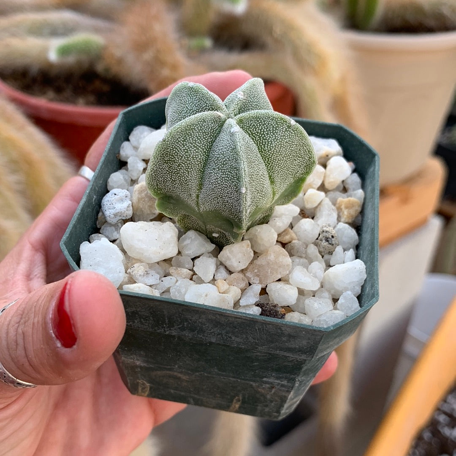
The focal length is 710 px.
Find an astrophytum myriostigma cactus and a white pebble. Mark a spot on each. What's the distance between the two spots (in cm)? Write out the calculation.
Astrophytum myriostigma cactus: at (226, 160), depth ≈ 15.1 cm
White pebble: at (150, 240), depth ≈ 16.3 cm
Gap across the image ≈ 2.5 cm
Depth gap = 16.3 − 15.1 = 1.2 cm
Straight-line distance = √(gap across the image² + depth gap²) = √(2.5² + 1.2²) = 2.8 cm
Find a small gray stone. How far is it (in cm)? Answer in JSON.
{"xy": [117, 206], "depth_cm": 16.9}
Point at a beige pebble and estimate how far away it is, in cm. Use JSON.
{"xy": [143, 203], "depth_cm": 17.5}
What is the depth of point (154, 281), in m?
0.162
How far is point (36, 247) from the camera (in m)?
0.199
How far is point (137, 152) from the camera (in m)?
0.185
